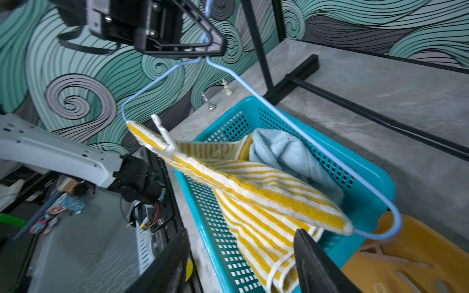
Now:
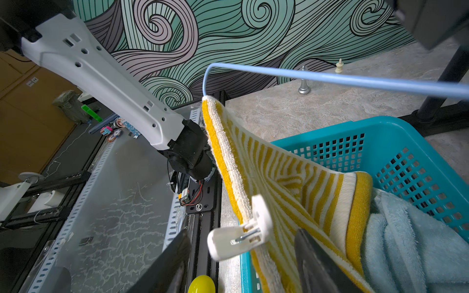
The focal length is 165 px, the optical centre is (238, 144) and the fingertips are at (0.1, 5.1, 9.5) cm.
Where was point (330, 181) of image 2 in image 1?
[233, 143]
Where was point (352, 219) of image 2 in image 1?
[242, 151]
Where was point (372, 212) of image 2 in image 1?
[251, 143]
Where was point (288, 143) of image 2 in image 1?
[201, 136]
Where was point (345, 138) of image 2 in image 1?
[232, 118]
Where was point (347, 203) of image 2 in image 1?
[241, 147]
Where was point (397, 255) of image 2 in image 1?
[260, 152]
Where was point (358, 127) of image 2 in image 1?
[235, 109]
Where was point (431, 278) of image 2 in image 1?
[275, 152]
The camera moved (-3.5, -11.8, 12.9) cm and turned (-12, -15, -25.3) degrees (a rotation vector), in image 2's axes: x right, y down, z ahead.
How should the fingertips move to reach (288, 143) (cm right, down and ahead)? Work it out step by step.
In image 1: (201, 136)
Lens distortion: small
With the camera's turn undone = (201, 136) rotated by (12, 15, 25.3) degrees = (258, 96)
Disparity in y = 96 - 143 = -47 px
Pixels from centre = 96 - 144 = -48 px
Depth = (focal length × move down - pixels from centre × move ahead) / disparity = (165 × (-11.8) - (-48) × 12.9) / (-47) = (-1947 - (-619.2)) / (-47) = -1327.8 / (-47) = 28.3 cm
Right of the camera = (x - centre x) × depth / focal length = (288 - 238) × 28.3 / 165 = 8.6 cm
Down from the camera = (y - centre y) × depth / focal length = (143 - 144) × 28.3 / 165 = -0.2 cm
From the fingertips = (right, down, depth) - fingertips = (8.6, -0.2, 28.3) - (0.1, 5.1, 9.5) = (8.5, -5.3, 18.8) cm
Between the fingers? no
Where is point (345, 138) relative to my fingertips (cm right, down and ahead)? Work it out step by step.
In image 1: (232, 118)
Lens distortion: small
With the camera's turn undone = (232, 118) rotated by (12, 15, 25.3) degrees = (297, 90)
Disparity in x = 297 - 345 = -48 px
Pixels from centre = 297 - 238 = 59 px
Depth = (focal length × move right - pixels from centre × move ahead) / disparity = (165 × (-3.5) - 59 × 12.9) / (-48) = (-577.5 - 761.1) / (-48) = -1338.6 / (-48) = 27.9 cm
Right of the camera = (x - centre x) × depth / focal length = (345 - 238) × 27.9 / 165 = 18.1 cm
Down from the camera = (y - centre y) × depth / focal length = (138 - 144) × 27.9 / 165 = -1.0 cm
From the fingertips = (right, down, depth) - fingertips = (18.1, -1.0, 27.9) - (0.1, 5.1, 9.5) = (18.0, -6.1, 18.4) cm
Between the fingers? no
